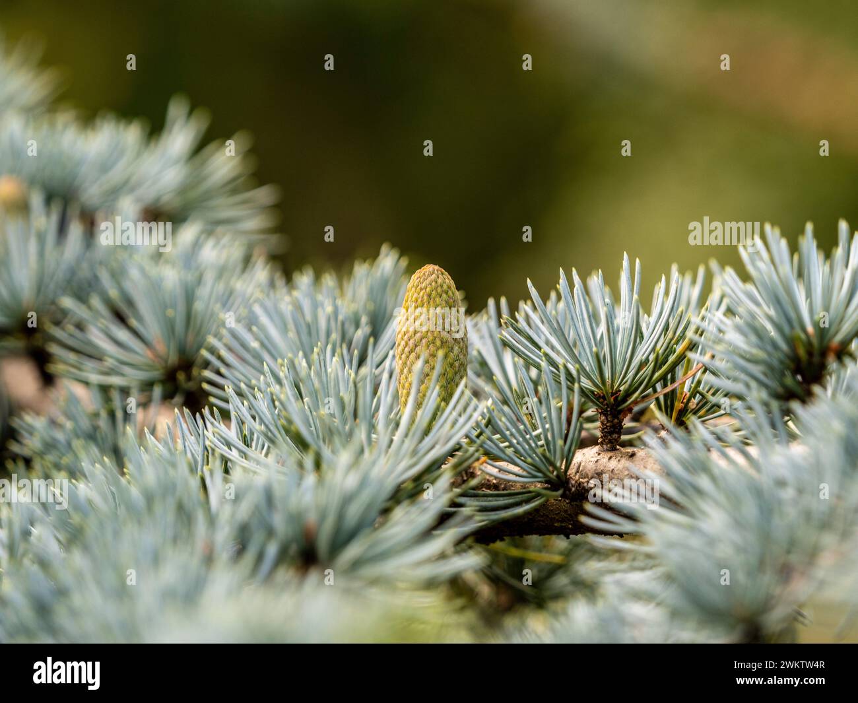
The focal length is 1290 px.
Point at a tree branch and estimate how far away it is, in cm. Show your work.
Position in the image: (571, 497)
Edge pixels: (474, 533), (652, 457)
Size in pixels = sqrt((652 - 474)^2 + (533 - 457)^2) = 194 px
Actual size ≈ 3.7 cm
Distance from the camera = focal length * actual size / size in pixels = 1290 * 3.7 / 194 = 24.6 cm
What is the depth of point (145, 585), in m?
0.202
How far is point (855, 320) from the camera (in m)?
0.229
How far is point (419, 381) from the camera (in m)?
0.239
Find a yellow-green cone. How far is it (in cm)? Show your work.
Position in the image: (431, 334)
Edge pixels: (420, 404), (434, 265)
Size in pixels = sqrt((434 - 420)^2 + (404 - 265)^2) = 140 px
Actual size ≈ 2.7 cm
Distance from the camera = focal length * actual size / size in pixels = 1290 * 2.7 / 140 = 24.9 cm
